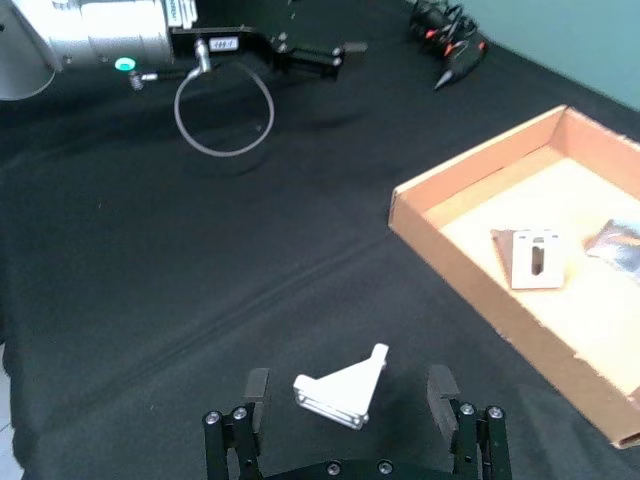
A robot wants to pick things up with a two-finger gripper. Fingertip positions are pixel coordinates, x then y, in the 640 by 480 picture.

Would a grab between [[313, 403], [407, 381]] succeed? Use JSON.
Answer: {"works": false, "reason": "finger_hits_object"}

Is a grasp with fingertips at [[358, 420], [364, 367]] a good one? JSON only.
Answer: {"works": false, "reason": "too_narrow"}

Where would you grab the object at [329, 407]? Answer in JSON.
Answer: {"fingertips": [[283, 375], [398, 393]]}

